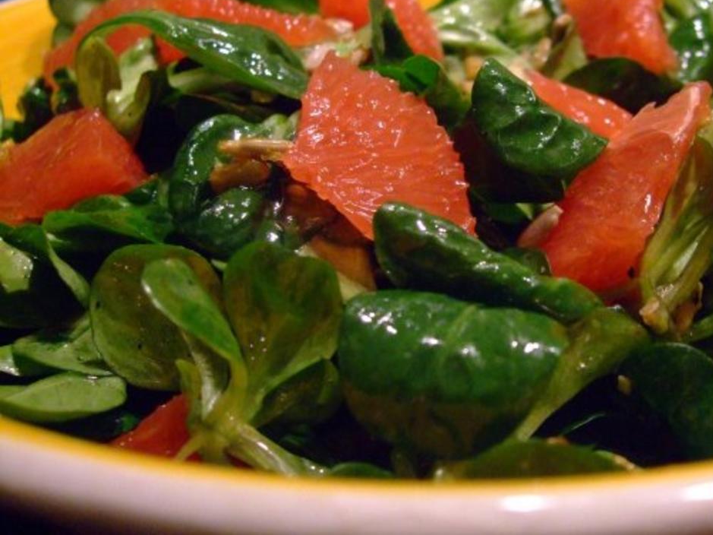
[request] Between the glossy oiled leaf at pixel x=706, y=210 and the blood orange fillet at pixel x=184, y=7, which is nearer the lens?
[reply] The glossy oiled leaf
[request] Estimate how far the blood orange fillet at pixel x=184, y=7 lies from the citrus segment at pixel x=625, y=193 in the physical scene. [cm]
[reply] Around 11 cm
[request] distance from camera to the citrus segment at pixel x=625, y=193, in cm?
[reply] Around 23 cm
